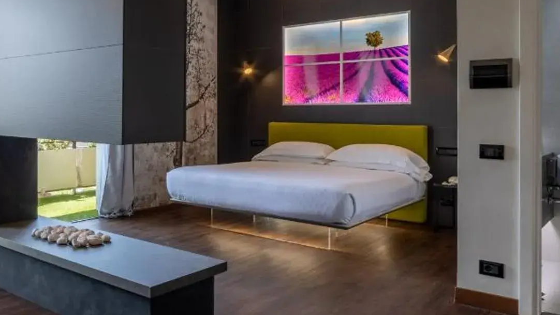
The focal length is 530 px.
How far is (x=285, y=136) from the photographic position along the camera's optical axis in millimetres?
6658

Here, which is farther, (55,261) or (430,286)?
(430,286)

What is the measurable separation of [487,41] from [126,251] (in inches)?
93.6

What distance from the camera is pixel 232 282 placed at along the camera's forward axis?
3.69 m

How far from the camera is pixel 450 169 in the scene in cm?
595

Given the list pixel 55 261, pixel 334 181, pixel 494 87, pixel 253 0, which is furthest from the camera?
pixel 253 0

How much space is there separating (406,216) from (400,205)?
76cm

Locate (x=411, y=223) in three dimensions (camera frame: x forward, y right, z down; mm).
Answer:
(6050, 1210, 637)

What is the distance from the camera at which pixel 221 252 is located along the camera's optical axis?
4460 millimetres

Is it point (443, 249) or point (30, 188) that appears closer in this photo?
point (30, 188)

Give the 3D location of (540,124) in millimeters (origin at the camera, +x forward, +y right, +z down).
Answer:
(3379, 1324, -204)

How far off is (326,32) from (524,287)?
3.82 meters

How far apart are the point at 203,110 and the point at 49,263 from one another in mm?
4218

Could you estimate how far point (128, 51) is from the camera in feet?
8.13

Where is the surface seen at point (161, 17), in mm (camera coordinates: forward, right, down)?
(2668, -617, -732)

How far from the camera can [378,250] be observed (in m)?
4.92

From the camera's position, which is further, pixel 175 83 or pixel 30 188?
pixel 30 188

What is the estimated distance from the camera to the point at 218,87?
7117 mm

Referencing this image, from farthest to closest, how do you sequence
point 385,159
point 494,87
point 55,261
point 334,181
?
1. point 385,159
2. point 334,181
3. point 494,87
4. point 55,261

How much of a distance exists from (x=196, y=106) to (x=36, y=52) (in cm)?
384

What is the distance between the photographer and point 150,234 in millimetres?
4868

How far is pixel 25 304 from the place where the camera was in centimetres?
292

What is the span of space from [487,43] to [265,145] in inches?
147
